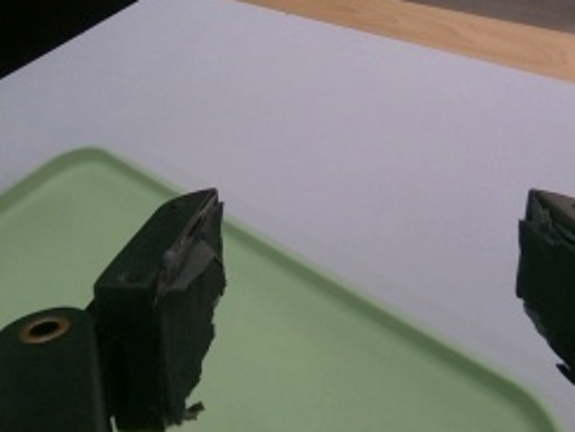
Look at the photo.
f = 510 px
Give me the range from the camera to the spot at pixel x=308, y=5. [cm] 55.6 cm
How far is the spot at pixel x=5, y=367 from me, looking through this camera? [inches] 2.5 in
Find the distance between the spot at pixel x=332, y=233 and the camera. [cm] 30.5 cm
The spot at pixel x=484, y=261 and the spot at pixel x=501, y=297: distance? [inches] 0.9 in
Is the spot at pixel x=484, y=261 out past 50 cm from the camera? no
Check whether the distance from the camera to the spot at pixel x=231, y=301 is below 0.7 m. yes
